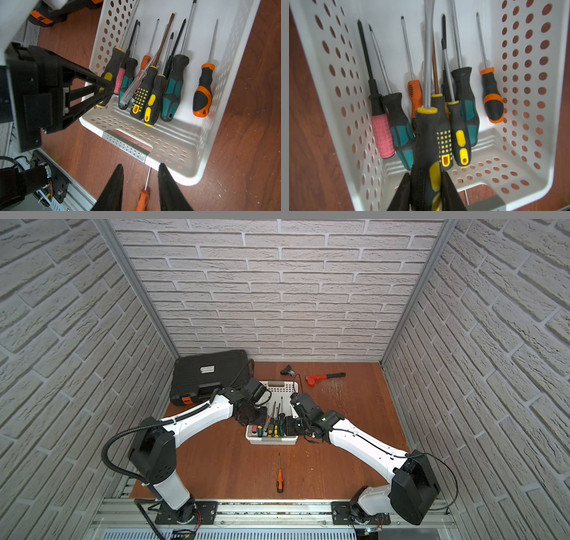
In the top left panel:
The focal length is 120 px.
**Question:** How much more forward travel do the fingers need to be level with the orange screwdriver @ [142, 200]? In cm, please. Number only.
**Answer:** 6.2

